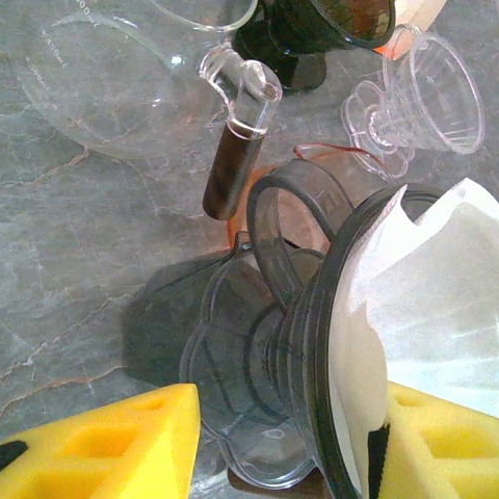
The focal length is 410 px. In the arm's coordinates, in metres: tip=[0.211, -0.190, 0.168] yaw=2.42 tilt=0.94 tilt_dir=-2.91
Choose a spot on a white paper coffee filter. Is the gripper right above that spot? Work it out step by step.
White paper coffee filter: at (455, 301)
Where the gripper would land: (278, 401)
Gap right in the picture ~ 0.081 m
Gap up in the picture ~ 0.030 m
Picture right, in the arm's axes = (cos(yaw), sin(yaw)) = (cos(2.42), sin(2.42)) = (-0.751, 0.661)
Picture up, in the arm's axes = (-sin(yaw), cos(yaw)) = (-0.661, -0.751)
Move = gap right * picture right + gap up * picture up = 0.081 * (-0.751, 0.661) + 0.030 * (-0.661, -0.751) = (-0.081, 0.031) m
Goal = tip + move = (0.211, -0.190) + (-0.081, 0.031) = (0.130, -0.159) m
Distance to move = sqrt((-0.081)**2 + 0.031**2) = 0.087 m
Lined up (within 0.02 m)? 0.087 >= 0.02, so no
